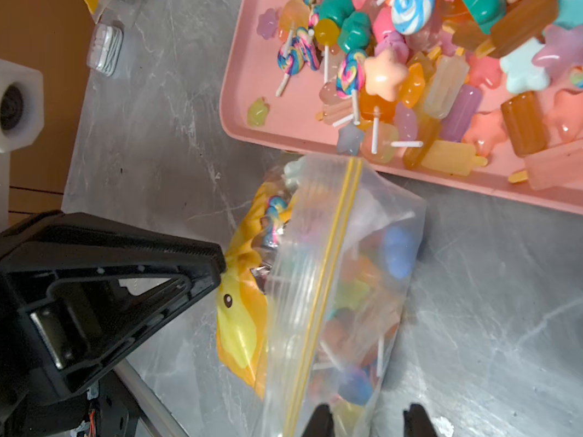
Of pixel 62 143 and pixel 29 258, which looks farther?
pixel 62 143

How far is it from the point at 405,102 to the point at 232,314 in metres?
0.149

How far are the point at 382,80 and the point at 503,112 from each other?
0.062 meters

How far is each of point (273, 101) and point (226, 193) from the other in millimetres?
84

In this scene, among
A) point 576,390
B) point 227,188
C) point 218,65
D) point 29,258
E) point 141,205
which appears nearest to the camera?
point 576,390

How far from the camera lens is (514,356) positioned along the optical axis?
14.8 centimetres

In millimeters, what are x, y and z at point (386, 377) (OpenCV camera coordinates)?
(53, 81, 196)

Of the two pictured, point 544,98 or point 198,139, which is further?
point 198,139

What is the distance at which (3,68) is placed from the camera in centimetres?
17.6

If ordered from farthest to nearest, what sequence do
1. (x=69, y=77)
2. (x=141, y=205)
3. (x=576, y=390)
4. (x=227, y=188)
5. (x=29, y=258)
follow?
(x=69, y=77) → (x=141, y=205) → (x=227, y=188) → (x=29, y=258) → (x=576, y=390)

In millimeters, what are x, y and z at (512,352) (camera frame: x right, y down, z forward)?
(99, 56, 149)

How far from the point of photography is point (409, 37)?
0.638 feet

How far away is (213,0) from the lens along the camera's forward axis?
0.381 meters

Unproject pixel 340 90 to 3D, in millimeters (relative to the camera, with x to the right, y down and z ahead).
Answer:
(30, -71, 215)

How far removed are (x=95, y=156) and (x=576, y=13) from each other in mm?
570

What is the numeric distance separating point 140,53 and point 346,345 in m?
0.453

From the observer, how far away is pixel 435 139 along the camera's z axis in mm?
180

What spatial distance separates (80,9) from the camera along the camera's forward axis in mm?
627

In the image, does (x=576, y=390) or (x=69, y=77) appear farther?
(x=69, y=77)

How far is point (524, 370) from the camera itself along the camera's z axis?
145mm

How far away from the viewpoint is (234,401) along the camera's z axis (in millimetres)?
289

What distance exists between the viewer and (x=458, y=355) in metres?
0.167

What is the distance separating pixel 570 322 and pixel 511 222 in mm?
46
